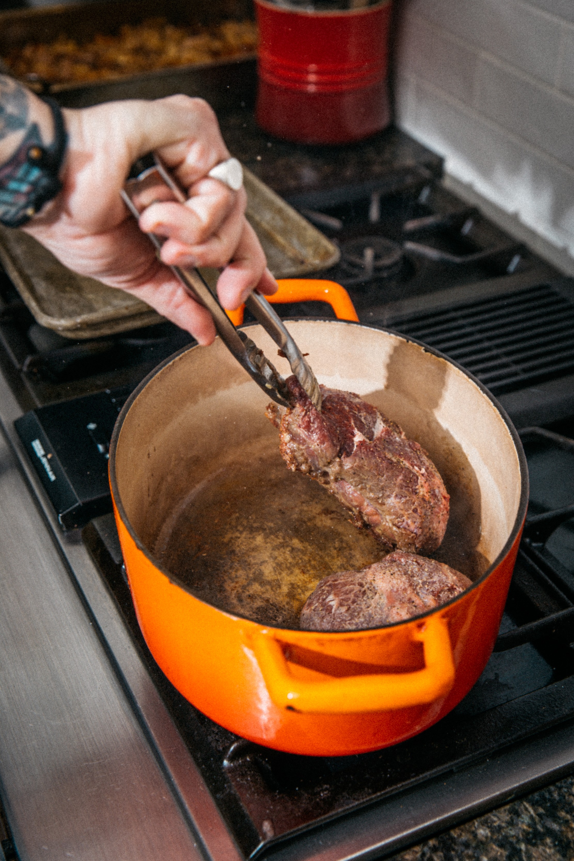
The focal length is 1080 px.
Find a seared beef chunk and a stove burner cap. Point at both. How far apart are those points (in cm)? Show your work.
Seared beef chunk: pixel (366, 466), depth ≈ 72.1 cm
Stove burner cap: pixel (372, 256), depth ≈ 102.3 cm
Gap across the image ≈ 19.1 cm
Depth gap = 102.3 - 72.1 = 30.2 cm
Total distance = √(gap across the image² + depth gap²) = √(19.1² + 30.2²) = 35.7 cm
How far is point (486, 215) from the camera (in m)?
1.132
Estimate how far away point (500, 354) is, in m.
0.910
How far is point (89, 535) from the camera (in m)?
0.762
